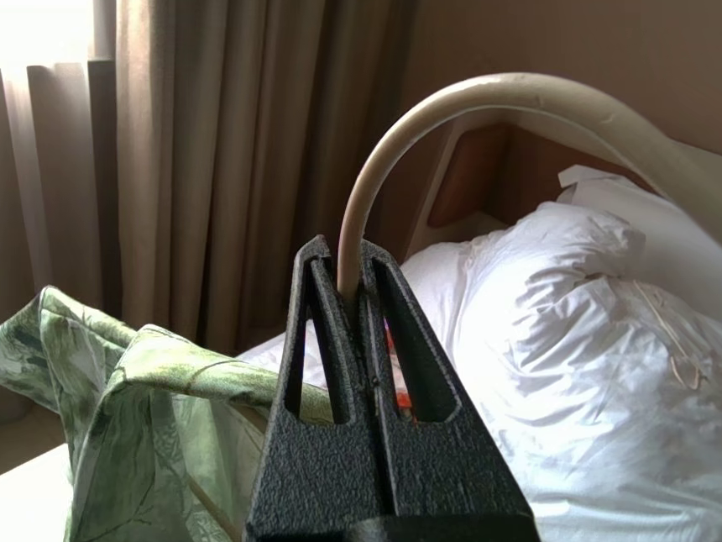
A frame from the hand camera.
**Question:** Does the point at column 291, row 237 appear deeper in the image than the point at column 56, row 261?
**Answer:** Yes.

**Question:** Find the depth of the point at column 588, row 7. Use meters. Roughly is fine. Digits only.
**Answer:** 1.6

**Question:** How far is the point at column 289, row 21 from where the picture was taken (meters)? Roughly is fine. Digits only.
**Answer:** 1.7

